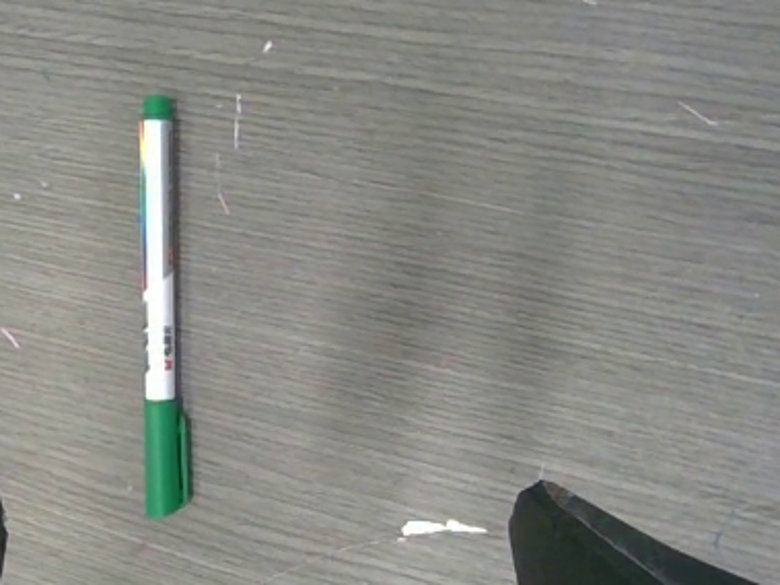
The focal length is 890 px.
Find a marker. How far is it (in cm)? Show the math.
Location: (165, 421)
Endpoints: (157, 95), (169, 513)
Apparent span = √((169 - 157)² + (513 - 95)²) = 418 px
Real span ≈ 14.0 cm
Depth = focal length · real span / apparent span = 890 · 14.0 / 418 = 29.8 cm
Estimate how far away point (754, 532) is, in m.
0.266
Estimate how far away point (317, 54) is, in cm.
28.1
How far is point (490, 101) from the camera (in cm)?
26.9
